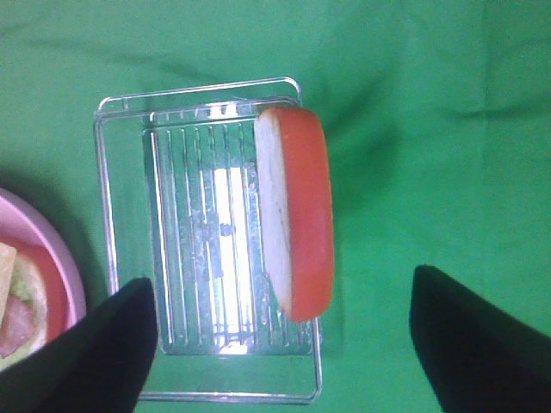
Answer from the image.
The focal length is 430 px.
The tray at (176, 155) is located 9.0 inches from the end effector's fingertips.
